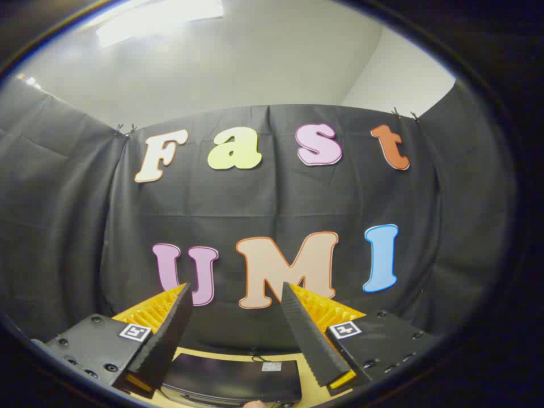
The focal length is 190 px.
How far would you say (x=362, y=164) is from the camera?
0.741m

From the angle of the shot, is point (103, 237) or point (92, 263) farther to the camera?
point (103, 237)

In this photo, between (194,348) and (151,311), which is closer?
(151,311)

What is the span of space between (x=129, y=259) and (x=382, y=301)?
1150 mm

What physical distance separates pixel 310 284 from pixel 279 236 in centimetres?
24.1

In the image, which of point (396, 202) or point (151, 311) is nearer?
point (151, 311)

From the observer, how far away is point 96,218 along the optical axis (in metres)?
0.590

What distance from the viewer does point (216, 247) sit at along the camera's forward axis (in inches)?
25.99

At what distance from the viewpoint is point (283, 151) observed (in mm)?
764

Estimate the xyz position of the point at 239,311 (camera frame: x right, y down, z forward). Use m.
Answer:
(-0.108, 0.479, 0.602)

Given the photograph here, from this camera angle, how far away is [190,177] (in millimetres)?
736

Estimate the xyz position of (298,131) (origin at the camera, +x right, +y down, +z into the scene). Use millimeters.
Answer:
(132, -382, 793)

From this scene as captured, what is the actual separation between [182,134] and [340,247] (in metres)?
0.935

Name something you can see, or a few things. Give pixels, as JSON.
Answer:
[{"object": "toaster oven", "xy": [230, 379]}]

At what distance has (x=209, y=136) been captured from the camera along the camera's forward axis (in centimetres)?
79.8

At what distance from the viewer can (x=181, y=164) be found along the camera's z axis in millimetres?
755

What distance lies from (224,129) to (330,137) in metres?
0.502

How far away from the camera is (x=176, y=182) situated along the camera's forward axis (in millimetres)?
732
